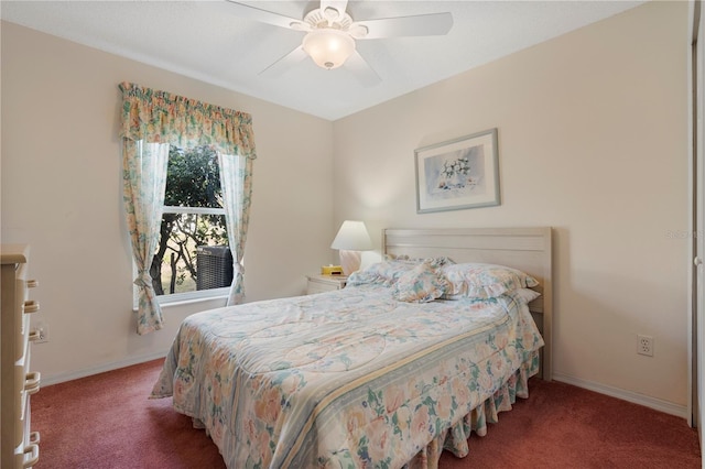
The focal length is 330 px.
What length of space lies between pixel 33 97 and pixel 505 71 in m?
3.54

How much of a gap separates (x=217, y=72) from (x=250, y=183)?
40.9 inches

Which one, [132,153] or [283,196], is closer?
[132,153]

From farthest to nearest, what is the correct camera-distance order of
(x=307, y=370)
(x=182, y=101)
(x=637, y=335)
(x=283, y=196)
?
(x=283, y=196) > (x=182, y=101) > (x=637, y=335) > (x=307, y=370)

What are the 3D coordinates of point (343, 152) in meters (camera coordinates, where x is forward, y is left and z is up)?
(4.12, 0.12, 1.03)

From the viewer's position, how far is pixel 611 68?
216cm

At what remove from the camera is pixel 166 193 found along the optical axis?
3.01 meters

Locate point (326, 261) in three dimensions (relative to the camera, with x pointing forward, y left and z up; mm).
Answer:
(4207, 333, -347)

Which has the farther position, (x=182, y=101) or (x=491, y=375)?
(x=182, y=101)

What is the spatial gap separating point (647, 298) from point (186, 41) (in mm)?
3637

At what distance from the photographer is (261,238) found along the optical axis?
3562 mm

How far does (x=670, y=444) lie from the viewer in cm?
169

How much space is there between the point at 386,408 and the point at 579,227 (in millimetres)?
1951

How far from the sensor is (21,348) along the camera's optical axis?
76cm

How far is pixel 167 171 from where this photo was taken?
300cm

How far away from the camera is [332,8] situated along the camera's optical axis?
1800mm

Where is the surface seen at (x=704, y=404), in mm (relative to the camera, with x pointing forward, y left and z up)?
(1075, -1157, -559)

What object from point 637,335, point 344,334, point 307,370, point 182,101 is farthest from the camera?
point 182,101

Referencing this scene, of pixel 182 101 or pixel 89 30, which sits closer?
pixel 89 30

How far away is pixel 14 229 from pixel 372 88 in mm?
3071

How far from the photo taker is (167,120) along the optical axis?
9.33 feet

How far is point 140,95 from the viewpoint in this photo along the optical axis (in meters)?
2.72

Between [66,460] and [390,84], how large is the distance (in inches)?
138
